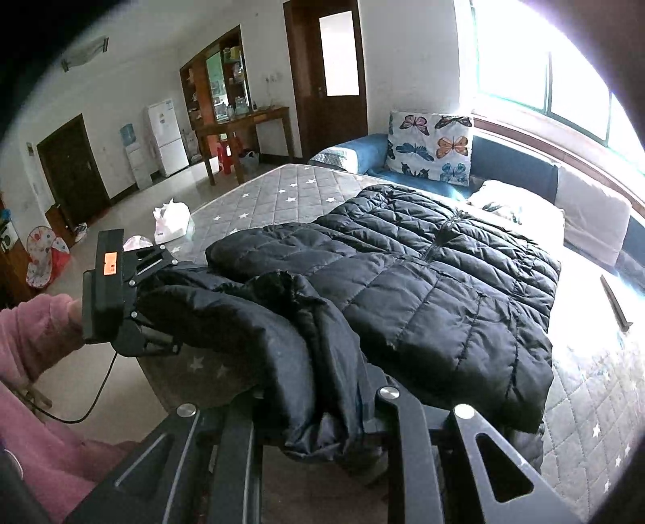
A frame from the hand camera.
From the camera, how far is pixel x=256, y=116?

1.971 m

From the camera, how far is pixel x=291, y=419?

0.071 m

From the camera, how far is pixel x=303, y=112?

2.014 m

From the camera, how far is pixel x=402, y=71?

1.231 m

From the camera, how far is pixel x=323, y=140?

2.140 m

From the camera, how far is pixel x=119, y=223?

2.306 m

